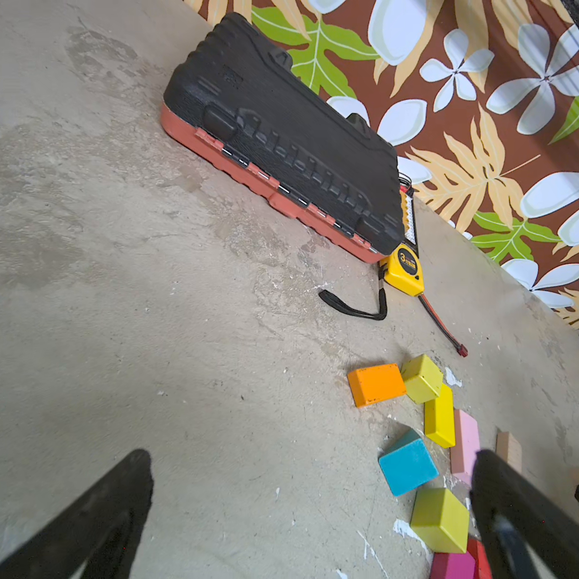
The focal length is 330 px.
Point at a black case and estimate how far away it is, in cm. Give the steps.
Position in the image: (234, 91)
Edge pixels: (192, 52), (402, 222)
Size in the image = sqrt((402 - 192)**2 + (222 - 52)**2) = 270 px
Physical size ~ 25.5 cm
Depth = focal length * physical size / size in the image = 330 * 25.5 / 270 = 31.2 cm
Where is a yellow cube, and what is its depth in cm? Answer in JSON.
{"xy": [440, 513], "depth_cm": 24.6}
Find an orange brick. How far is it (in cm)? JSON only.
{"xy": [376, 382], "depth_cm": 29.1}
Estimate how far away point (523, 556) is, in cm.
8.0
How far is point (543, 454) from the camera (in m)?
0.432
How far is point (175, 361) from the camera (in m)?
0.213
